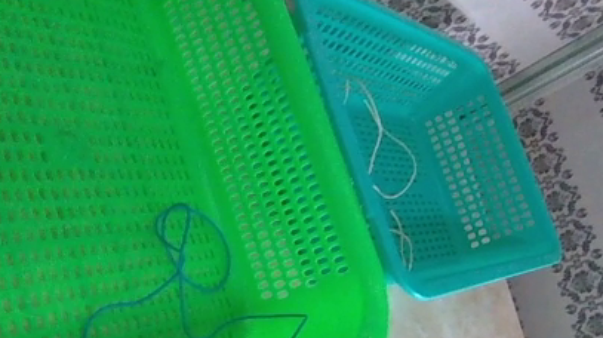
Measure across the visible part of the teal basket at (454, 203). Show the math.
Real span ≈ 25.8 cm
Opposite edges: (382, 6), (482, 283)
Span in pixels = sqrt((482 - 382)^2 + (283 - 6)^2) = 294 px
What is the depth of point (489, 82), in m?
0.684
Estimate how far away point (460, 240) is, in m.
0.682
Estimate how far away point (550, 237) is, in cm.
64.7
